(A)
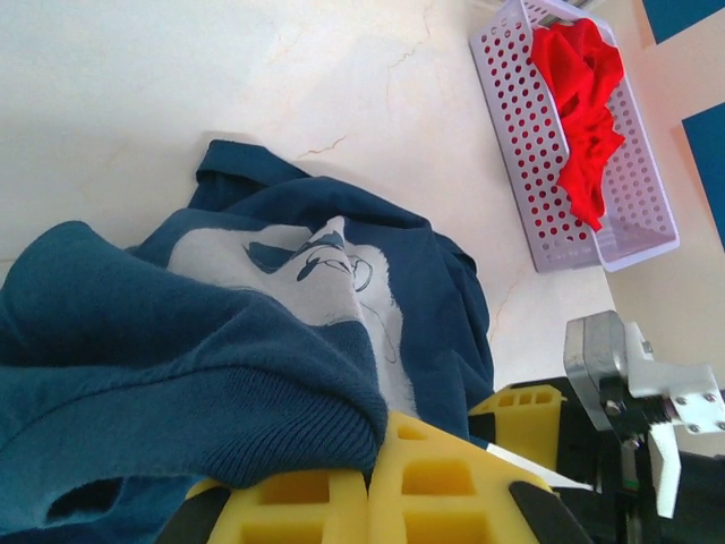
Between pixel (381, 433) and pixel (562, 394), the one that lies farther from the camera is pixel (562, 394).
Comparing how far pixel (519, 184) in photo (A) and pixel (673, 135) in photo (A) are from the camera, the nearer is pixel (519, 184) in photo (A).
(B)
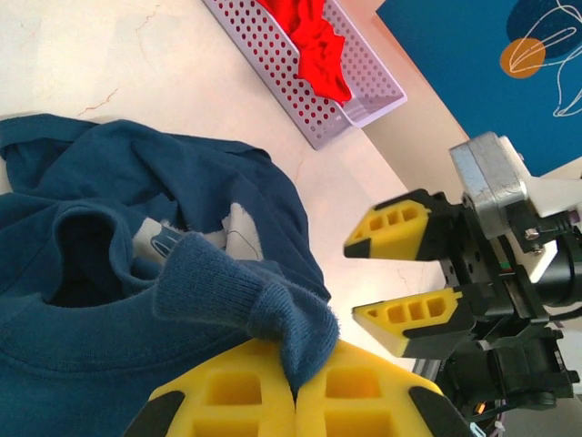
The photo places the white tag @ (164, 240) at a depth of 27.4 cm.
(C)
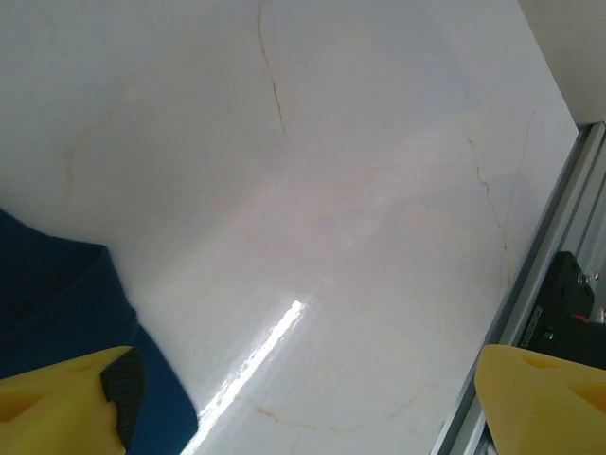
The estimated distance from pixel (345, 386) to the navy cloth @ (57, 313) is 14.5 cm.
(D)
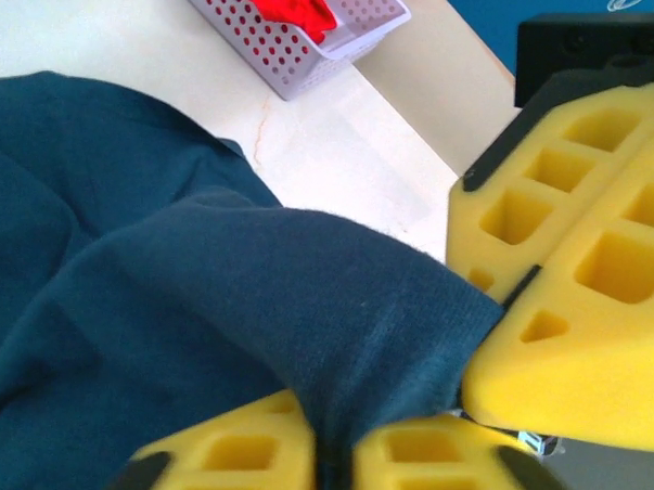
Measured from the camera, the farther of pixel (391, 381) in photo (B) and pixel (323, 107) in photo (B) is pixel (323, 107) in photo (B).
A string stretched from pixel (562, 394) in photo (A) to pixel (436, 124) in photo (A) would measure 32.4 cm.
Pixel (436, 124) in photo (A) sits 48.4 cm from the camera.
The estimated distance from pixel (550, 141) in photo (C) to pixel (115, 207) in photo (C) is 40.0 cm.
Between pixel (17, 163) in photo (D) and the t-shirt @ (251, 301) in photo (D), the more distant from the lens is pixel (17, 163) in photo (D).
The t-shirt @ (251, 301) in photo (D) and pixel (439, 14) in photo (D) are 62.3 cm apart.
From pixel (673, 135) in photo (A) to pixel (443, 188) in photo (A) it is 39.0 cm.
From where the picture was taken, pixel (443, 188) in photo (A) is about 46.7 cm away.
